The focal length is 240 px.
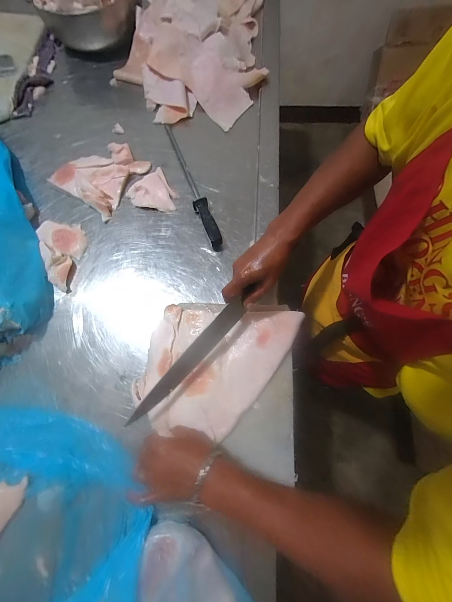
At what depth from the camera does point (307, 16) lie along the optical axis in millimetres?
1142

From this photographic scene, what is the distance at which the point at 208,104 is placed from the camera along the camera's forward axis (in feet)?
2.199

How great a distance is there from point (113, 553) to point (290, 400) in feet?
1.193

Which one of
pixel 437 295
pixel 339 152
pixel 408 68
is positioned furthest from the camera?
pixel 408 68

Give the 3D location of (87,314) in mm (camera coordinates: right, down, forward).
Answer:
(-292, 29, 511)

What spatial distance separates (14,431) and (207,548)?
0.386 meters

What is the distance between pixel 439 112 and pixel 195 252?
42.7 centimetres

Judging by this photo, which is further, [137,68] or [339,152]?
[137,68]

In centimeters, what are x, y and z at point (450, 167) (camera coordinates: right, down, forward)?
(19.4, -11.5, 20.8)

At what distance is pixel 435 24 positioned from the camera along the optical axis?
110.2 cm

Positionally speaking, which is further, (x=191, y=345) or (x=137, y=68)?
(x=137, y=68)

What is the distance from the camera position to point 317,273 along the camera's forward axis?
2.051ft

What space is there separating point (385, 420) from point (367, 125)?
1.294 m

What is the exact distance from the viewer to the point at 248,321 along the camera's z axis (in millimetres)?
458

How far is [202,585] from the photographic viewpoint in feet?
1.202

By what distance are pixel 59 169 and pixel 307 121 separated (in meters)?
1.674

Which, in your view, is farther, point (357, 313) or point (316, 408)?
point (316, 408)

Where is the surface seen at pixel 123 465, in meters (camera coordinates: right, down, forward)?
(-0.176, 0.283, 0.415)

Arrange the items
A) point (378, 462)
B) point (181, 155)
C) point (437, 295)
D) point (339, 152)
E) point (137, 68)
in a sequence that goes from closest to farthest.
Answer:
point (437, 295) < point (339, 152) < point (181, 155) < point (137, 68) < point (378, 462)

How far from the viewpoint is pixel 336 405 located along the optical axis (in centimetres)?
123.5

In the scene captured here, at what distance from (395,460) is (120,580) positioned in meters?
1.162

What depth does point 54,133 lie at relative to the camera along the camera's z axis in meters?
0.647

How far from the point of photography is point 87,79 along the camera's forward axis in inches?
28.29
